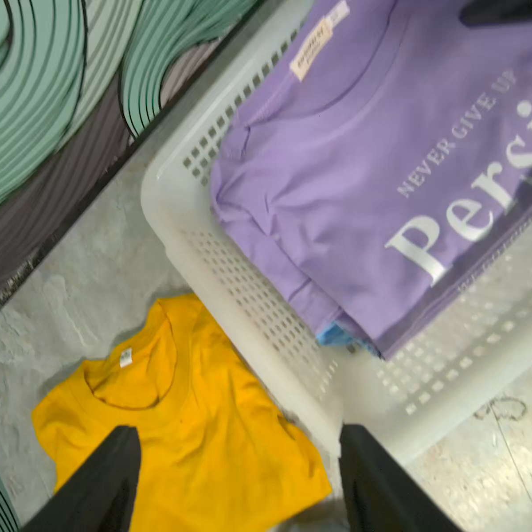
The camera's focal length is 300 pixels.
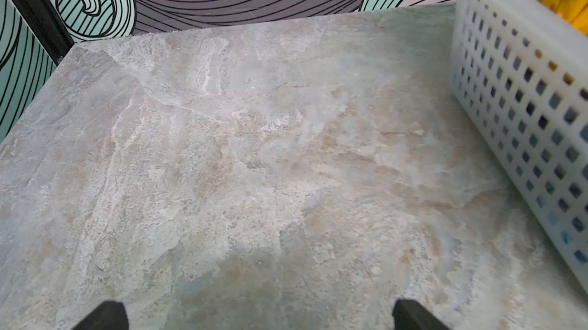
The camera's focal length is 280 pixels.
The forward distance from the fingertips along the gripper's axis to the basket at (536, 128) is 7.4 cm.
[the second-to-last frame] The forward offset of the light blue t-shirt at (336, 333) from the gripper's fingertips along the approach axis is 15.0 cm.
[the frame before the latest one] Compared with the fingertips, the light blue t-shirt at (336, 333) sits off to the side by 8.6 cm right.
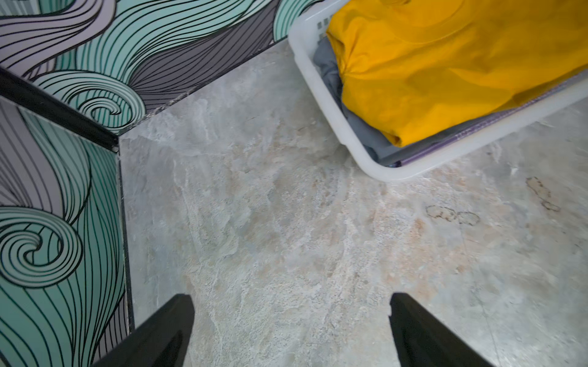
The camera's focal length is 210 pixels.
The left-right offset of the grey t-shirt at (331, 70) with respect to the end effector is 5.9 cm right.
